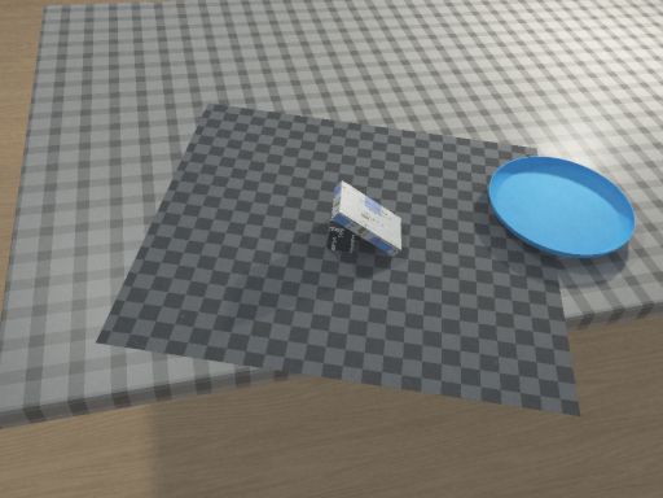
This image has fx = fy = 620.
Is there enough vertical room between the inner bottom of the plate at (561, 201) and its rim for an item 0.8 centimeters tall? yes
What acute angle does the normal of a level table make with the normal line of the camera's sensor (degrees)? 43 degrees
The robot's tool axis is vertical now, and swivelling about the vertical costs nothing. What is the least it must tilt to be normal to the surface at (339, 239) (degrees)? 89 degrees
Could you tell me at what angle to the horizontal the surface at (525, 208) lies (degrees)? 0 degrees
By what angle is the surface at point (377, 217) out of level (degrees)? 33 degrees
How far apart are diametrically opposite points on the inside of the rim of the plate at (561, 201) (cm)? 18.8 centimeters
